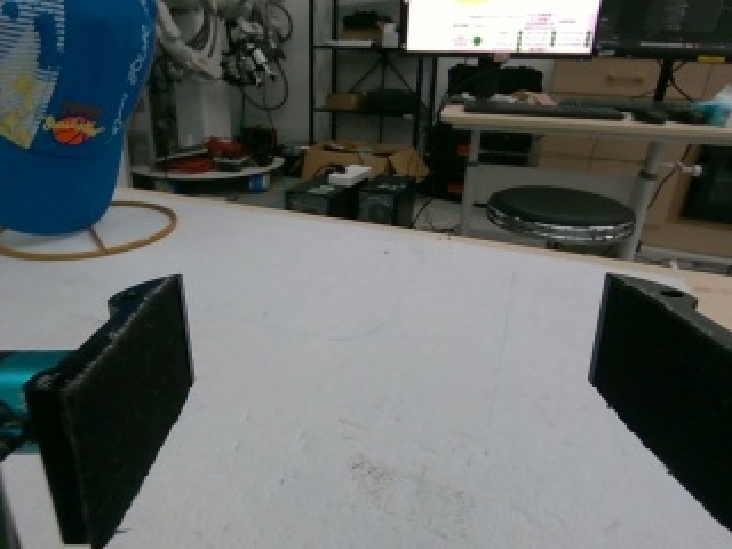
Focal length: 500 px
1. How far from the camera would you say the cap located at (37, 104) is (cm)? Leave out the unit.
35.2
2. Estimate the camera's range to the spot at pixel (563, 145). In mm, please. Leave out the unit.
2323
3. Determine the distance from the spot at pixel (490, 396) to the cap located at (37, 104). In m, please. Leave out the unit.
0.372
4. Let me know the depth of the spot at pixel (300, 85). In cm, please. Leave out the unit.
317.9
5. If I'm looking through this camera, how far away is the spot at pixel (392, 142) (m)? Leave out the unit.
3.258
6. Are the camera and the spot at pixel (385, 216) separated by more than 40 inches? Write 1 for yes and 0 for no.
1
